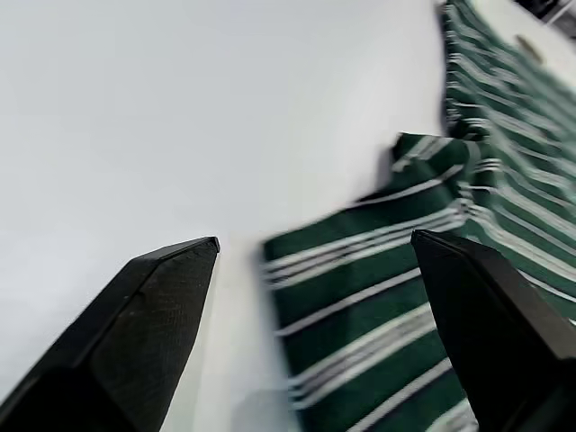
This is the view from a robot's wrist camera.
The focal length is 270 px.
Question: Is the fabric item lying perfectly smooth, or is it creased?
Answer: The fabric is creased.

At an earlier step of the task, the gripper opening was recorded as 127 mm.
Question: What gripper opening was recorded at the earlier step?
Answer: 127 mm

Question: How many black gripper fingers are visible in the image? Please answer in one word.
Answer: Two

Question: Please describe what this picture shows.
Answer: A dark green fabric item with white and grey stripes lies on a white surface, with two black gripper fingers visible in the foreground.

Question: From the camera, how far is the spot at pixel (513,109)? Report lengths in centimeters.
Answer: 24.3 cm

